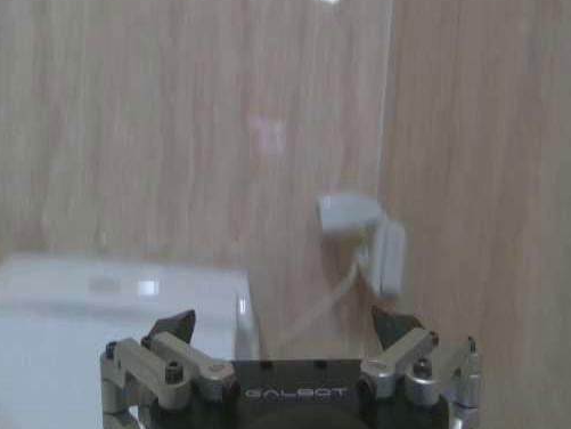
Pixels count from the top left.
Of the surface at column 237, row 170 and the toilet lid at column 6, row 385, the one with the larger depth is the surface at column 237, row 170.
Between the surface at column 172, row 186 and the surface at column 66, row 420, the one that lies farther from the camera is the surface at column 172, row 186.
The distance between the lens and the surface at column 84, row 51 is 69.7 centimeters.
